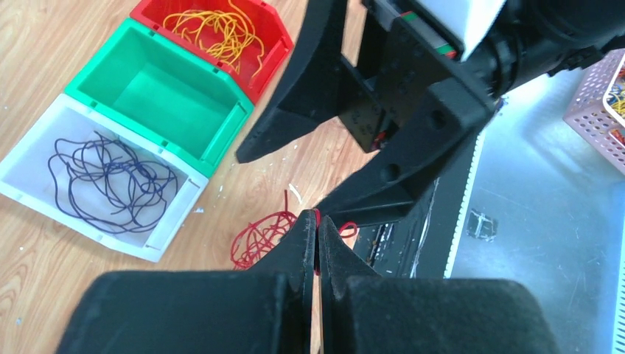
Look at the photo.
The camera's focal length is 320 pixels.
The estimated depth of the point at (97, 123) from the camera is 36.4 centimetres.
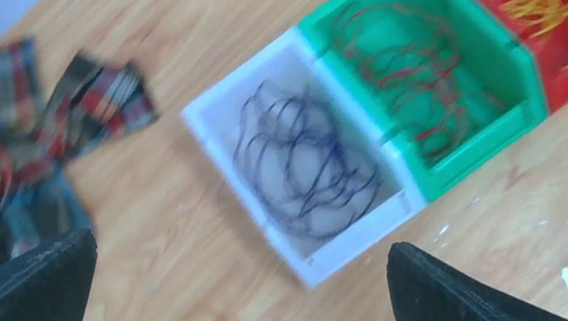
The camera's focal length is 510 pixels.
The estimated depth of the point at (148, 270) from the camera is 48.0 centimetres.
